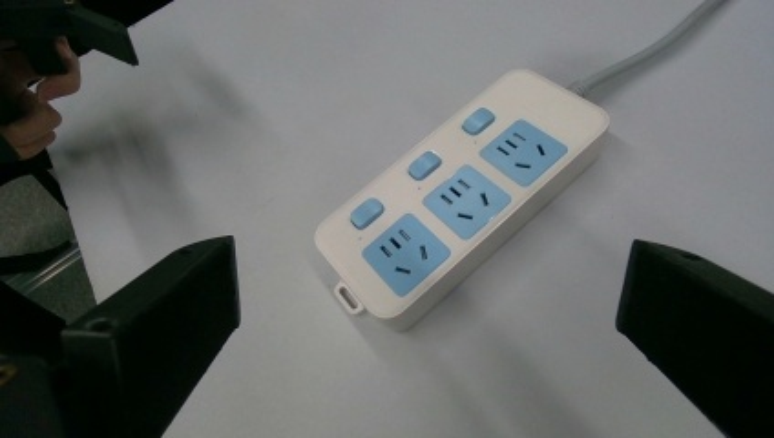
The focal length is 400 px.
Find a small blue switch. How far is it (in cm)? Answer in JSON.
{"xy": [479, 119], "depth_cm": 22.8}
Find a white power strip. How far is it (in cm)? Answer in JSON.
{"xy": [415, 232], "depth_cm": 20.4}
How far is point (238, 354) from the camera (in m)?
0.23
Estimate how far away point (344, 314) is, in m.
0.22
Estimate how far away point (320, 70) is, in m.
0.33
